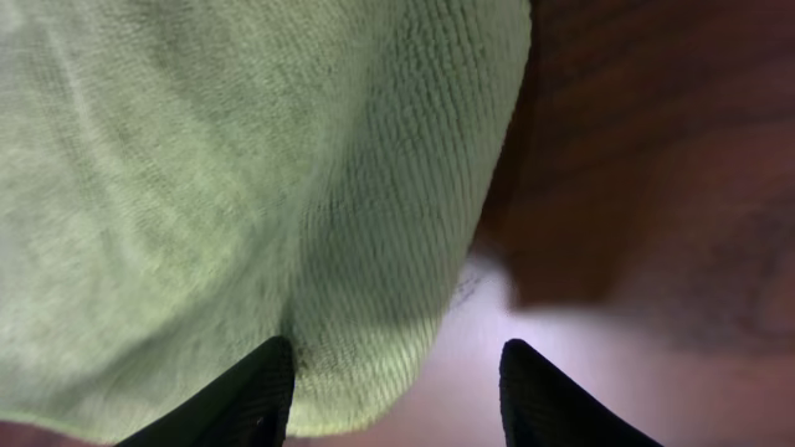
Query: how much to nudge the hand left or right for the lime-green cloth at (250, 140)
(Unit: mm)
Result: Left 40 millimetres.
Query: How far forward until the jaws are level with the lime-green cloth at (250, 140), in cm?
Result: About 3.9 centimetres.
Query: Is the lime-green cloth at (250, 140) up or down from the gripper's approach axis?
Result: Up.
